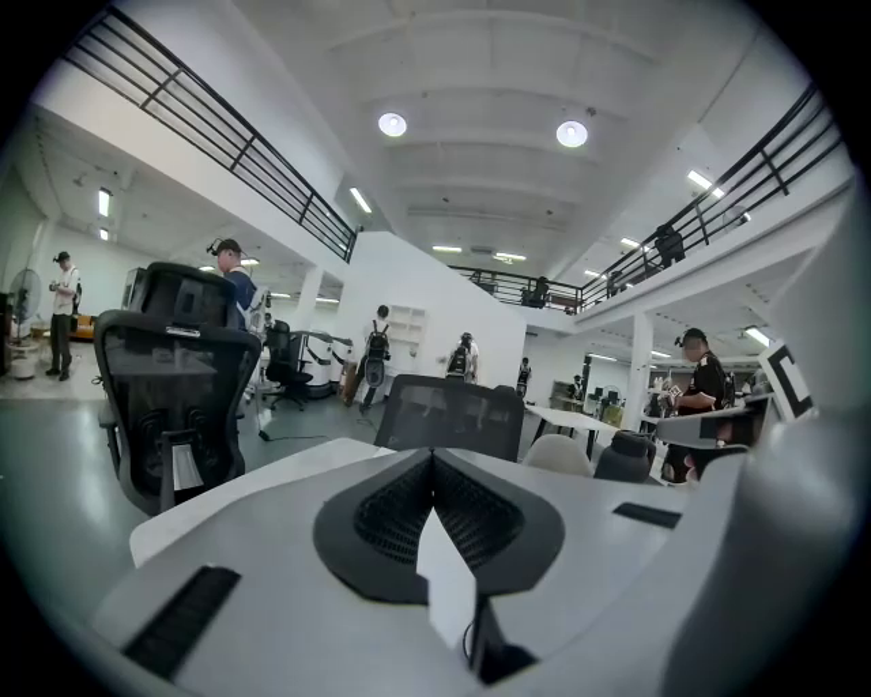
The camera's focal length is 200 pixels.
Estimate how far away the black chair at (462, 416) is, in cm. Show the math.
Real span ≈ 46.3 cm
Edge pixels: (384, 409), (521, 422)
Span in the image = √((521 - 384)² + (422 - 409)²) = 138 px
Distance = focal length × real span / span in the image = 200 × 46.3 / 138 = 67.1 cm
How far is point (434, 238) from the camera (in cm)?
587.5
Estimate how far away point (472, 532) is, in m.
0.070
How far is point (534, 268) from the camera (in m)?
5.751
